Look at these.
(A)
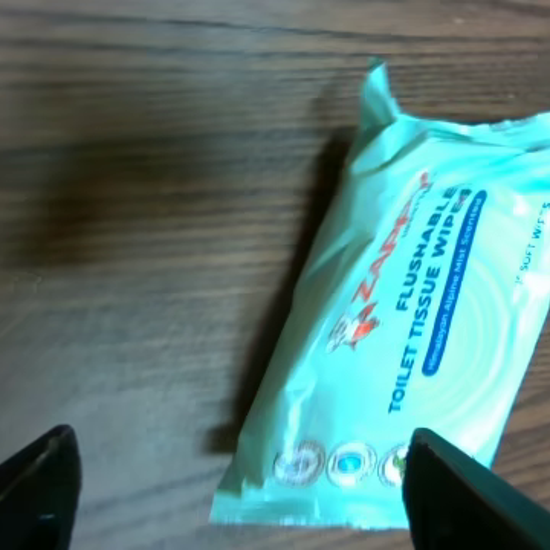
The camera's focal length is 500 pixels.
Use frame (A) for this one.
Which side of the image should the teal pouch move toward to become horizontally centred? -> left
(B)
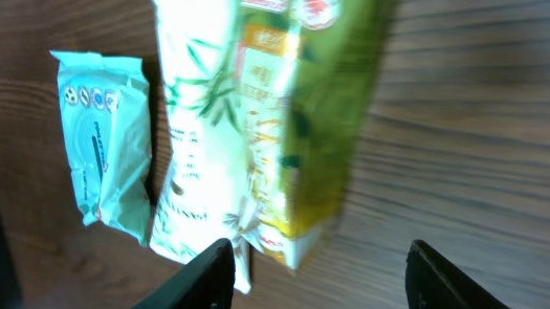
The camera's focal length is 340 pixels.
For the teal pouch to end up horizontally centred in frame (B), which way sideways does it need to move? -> right
